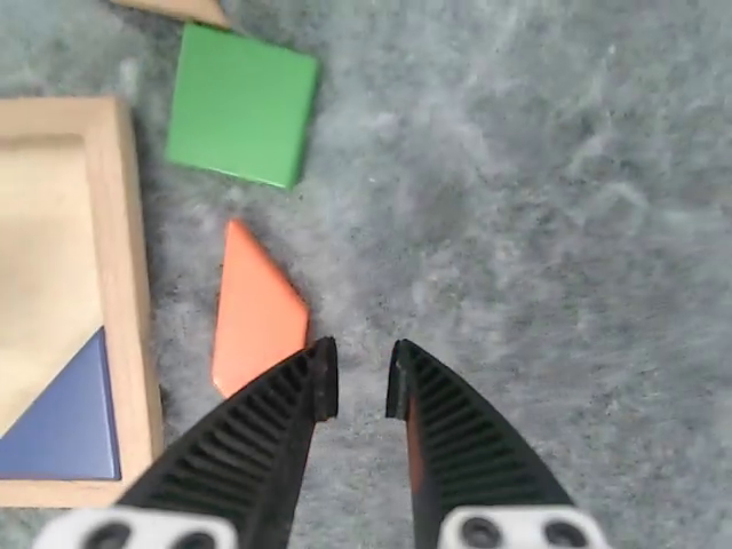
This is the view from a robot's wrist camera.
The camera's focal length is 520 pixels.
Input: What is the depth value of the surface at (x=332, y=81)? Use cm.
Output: About 14.7 centimetres.
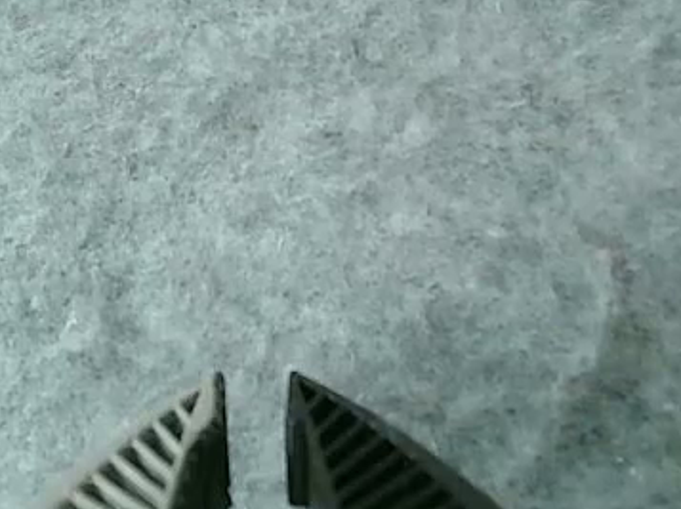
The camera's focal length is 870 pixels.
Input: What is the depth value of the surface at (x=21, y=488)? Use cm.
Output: About 17.2 centimetres.
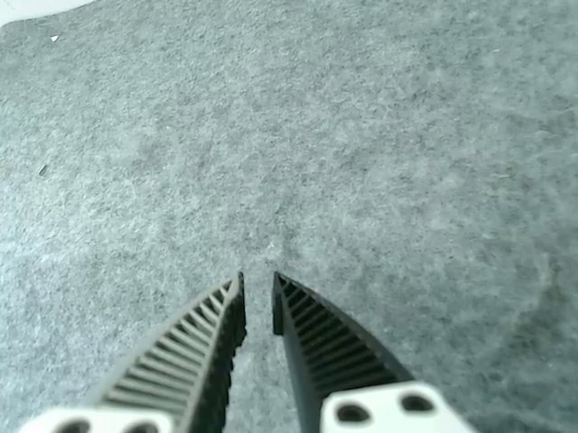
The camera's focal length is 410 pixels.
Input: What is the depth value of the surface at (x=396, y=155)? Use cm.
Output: About 18.6 centimetres.
